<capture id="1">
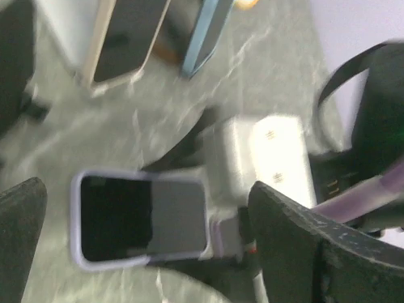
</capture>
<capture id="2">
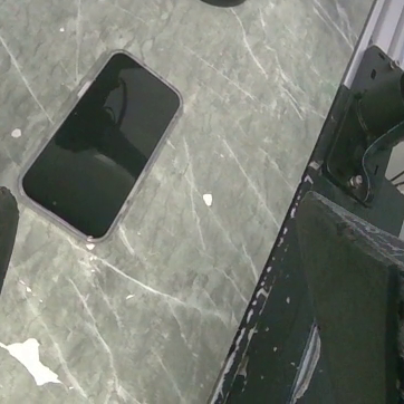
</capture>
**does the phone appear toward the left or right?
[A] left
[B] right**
[A]

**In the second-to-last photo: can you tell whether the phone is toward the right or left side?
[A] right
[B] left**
[B]

